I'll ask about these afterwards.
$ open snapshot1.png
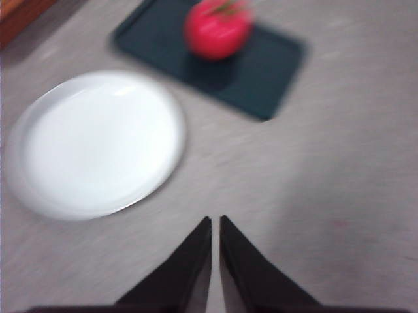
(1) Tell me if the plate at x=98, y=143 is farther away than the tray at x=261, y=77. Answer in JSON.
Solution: {"result": false}
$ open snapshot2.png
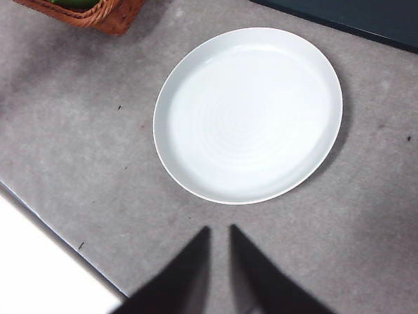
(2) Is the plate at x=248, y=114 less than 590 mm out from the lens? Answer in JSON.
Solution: {"result": true}
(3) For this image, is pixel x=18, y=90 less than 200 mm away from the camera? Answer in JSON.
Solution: {"result": false}
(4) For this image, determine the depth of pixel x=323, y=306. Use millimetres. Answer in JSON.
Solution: {"result_mm": 71}
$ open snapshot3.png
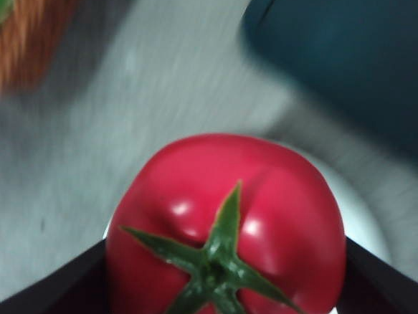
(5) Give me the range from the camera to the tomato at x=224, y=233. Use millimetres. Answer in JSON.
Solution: {"result_mm": 74}
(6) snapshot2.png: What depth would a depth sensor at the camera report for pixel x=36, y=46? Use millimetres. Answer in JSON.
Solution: {"result_mm": 463}
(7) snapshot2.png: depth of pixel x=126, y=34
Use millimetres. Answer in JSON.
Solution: {"result_mm": 415}
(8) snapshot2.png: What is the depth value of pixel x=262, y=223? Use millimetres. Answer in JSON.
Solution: {"result_mm": 287}
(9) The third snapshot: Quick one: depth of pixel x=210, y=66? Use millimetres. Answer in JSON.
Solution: {"result_mm": 226}
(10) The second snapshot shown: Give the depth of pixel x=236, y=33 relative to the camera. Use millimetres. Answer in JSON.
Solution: {"result_mm": 340}
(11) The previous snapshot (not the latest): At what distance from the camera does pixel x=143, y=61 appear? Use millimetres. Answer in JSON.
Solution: {"result_mm": 392}
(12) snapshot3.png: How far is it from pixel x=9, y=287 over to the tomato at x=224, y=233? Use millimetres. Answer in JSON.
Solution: {"result_mm": 260}
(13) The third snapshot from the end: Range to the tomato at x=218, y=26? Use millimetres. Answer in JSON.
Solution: {"result_mm": 382}
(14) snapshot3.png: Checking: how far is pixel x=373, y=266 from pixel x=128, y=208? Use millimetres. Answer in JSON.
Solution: {"result_mm": 70}
